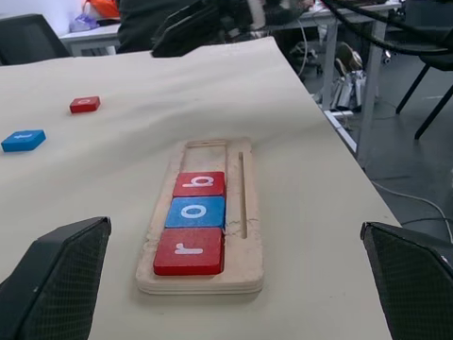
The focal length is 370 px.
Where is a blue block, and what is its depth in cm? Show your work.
Position in the image: (189, 212)
Edges: (168, 212), (224, 212)
Span in the image = 224 − 168 = 56 px
True span ≈ 3.1 cm
Depth = focal length × true span / span in the image = 370 × 3.1 / 56 = 20.5 cm
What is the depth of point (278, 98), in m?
0.40
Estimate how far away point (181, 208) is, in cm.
20.8
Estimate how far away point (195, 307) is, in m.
0.17
